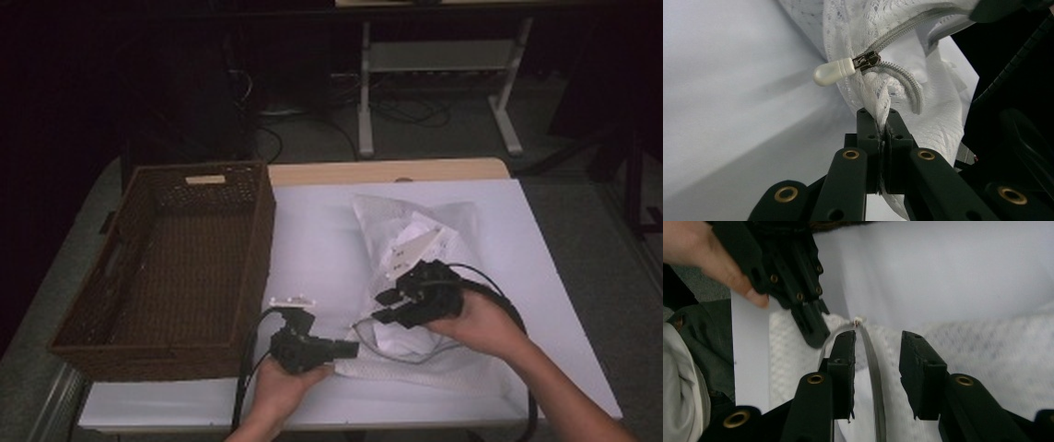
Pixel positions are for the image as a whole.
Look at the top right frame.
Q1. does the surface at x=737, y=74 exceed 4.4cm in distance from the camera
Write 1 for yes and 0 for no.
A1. 1

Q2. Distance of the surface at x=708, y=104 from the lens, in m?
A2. 0.094m.

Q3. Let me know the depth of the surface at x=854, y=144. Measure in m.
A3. 0.086m.

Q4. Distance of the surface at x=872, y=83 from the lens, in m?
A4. 0.101m.

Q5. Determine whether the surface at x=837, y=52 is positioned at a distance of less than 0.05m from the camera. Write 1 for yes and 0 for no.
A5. 0

